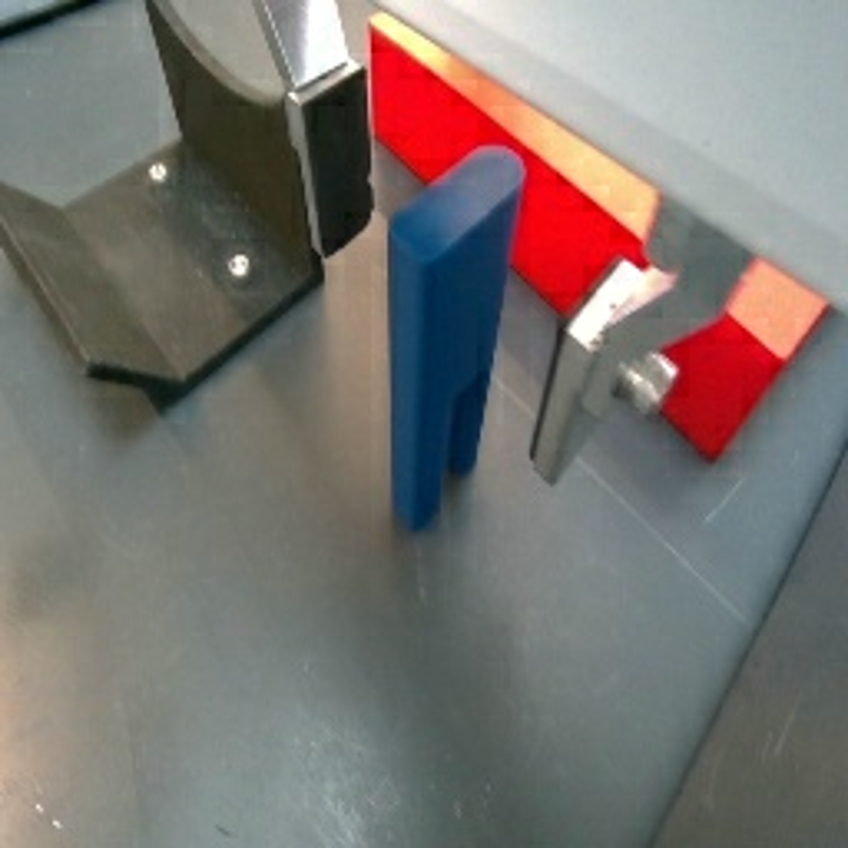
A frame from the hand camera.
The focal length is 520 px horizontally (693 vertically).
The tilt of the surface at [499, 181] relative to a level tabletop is 1°.
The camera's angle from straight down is 35°.
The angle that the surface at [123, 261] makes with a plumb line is 89°.
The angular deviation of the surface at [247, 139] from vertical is 0°.
